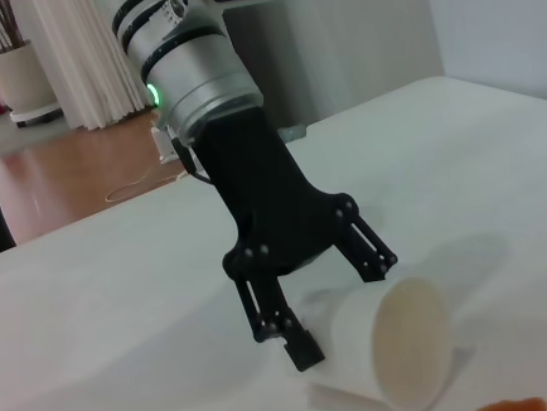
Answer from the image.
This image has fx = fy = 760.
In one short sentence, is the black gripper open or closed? The gripper is open.
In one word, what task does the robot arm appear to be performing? Grasping
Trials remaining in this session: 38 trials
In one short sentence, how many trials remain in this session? There are 38 trials remaining.
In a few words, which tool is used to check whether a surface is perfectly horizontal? A spirit level
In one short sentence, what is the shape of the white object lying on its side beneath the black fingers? It is roughly cylindrical.
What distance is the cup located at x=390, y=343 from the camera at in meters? 0.39
